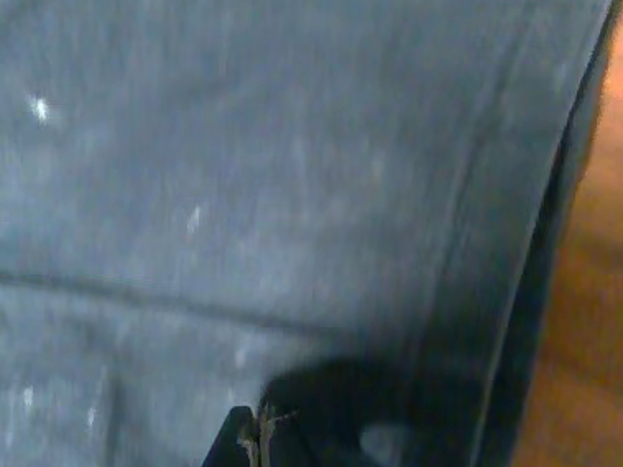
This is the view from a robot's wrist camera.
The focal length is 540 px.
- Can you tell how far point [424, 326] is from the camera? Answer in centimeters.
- 9.4 centimeters
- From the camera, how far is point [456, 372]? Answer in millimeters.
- 93 millimeters
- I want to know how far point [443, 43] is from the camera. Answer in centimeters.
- 9.6 centimeters
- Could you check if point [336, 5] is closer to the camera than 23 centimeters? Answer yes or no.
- Yes
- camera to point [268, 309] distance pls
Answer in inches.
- 4.0 inches
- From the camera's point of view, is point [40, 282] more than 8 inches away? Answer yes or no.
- No
